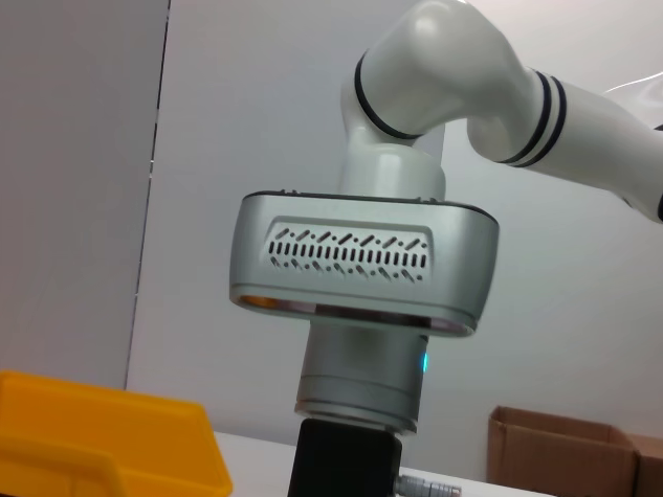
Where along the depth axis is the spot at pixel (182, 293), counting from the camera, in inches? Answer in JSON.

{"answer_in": 34.9}

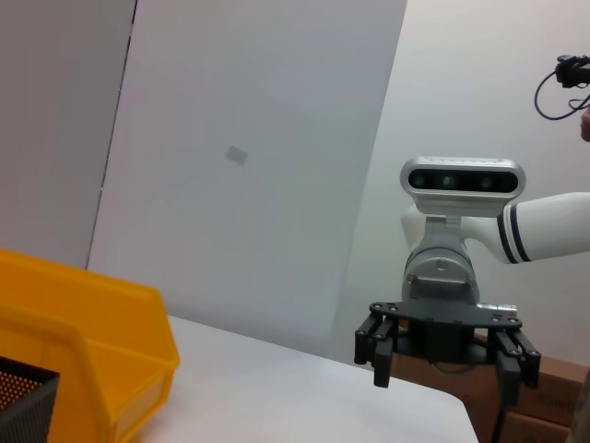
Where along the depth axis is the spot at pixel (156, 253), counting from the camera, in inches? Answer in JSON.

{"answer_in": 34.7}

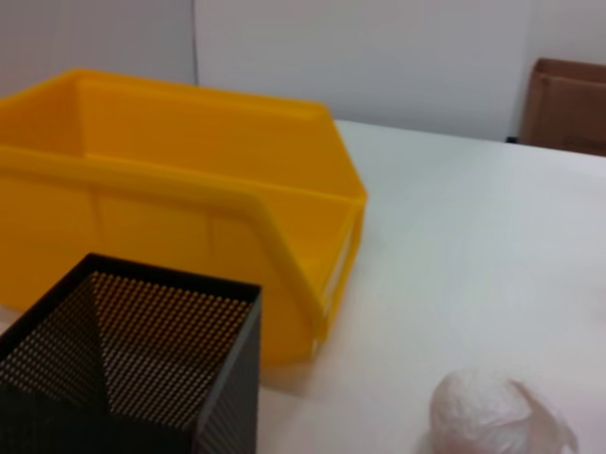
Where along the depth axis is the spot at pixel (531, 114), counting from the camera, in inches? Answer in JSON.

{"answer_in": 89.0}

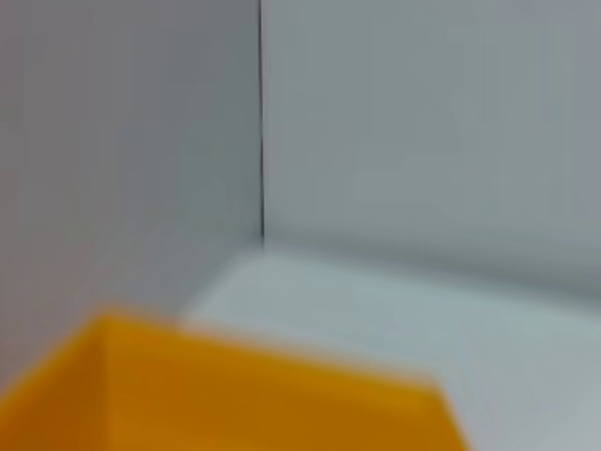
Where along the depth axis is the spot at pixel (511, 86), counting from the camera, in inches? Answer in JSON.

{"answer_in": 28.3}

